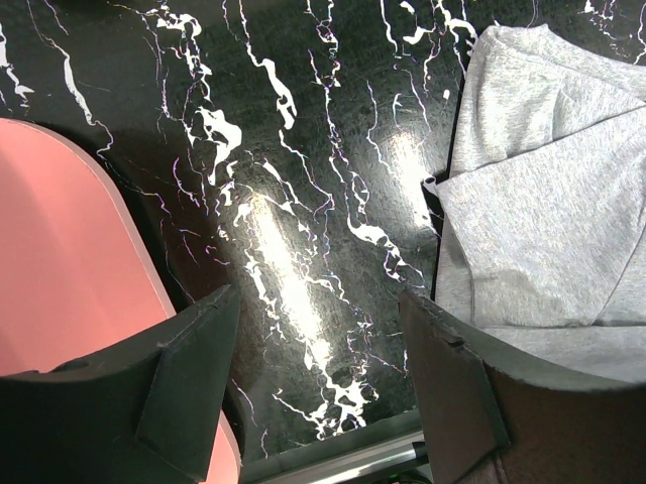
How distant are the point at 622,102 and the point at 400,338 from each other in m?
0.248

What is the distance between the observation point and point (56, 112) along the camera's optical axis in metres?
0.293

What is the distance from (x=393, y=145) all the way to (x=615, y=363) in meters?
0.287

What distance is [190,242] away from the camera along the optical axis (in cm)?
32.1

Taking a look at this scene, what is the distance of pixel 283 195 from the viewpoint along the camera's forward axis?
1.028ft

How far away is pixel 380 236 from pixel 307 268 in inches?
2.59

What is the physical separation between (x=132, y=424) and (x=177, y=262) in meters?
0.272

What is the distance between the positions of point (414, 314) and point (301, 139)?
8.13 inches

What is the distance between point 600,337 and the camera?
0.352 meters

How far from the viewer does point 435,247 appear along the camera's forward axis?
32.8 centimetres

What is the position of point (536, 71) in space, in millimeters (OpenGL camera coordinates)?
(156, 129, -286)

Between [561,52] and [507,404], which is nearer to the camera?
[507,404]

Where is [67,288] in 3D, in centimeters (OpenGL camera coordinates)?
(-19.7, -3.3, -29.8)

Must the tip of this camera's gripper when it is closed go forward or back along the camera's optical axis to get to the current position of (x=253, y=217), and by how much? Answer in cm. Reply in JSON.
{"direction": "forward", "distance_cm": 16.8}

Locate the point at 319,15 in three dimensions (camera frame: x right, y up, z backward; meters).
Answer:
(-0.004, 0.167, -0.283)

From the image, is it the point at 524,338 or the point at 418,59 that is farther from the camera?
the point at 524,338

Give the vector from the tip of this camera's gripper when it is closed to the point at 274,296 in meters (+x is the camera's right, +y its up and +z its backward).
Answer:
(-0.041, -0.024, -0.185)

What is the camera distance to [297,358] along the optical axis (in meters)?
0.350

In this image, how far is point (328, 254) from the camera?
327 mm

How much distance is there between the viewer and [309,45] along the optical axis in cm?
28.7

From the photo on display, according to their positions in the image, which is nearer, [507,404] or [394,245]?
[507,404]

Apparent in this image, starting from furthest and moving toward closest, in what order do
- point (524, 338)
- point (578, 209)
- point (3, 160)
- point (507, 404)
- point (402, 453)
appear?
point (402, 453) > point (524, 338) > point (578, 209) > point (3, 160) > point (507, 404)

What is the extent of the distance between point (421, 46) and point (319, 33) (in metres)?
0.076

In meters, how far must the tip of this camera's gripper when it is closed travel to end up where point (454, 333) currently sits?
0.061

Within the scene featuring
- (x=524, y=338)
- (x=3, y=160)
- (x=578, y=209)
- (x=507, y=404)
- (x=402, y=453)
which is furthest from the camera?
(x=402, y=453)

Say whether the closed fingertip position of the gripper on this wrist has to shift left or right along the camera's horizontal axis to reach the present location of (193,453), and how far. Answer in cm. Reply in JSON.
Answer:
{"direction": "left", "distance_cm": 3.2}

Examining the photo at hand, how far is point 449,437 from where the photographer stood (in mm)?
95
